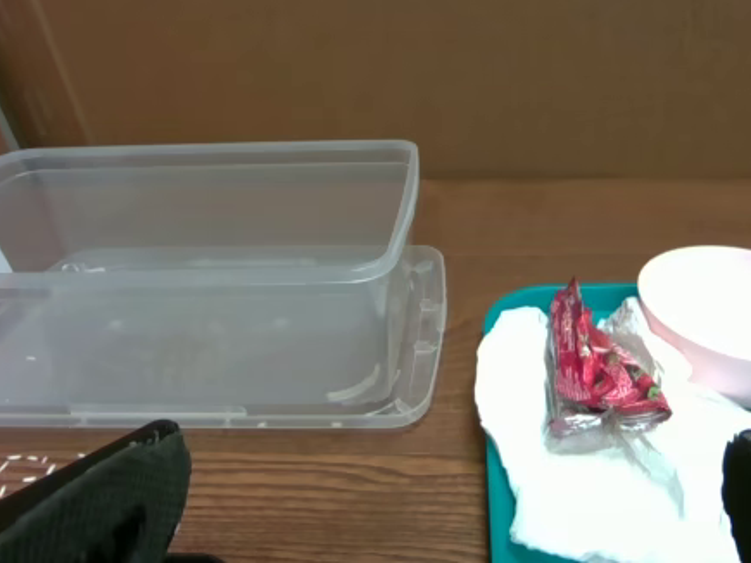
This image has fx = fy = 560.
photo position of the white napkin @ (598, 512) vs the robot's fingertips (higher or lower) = lower
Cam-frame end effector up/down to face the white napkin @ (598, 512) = down
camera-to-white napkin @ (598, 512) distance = 25 centimetres
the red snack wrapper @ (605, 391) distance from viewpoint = 30 centimetres
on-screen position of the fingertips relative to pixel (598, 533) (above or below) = above
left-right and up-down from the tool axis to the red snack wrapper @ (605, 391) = 8 centimetres right, then 12 centimetres down
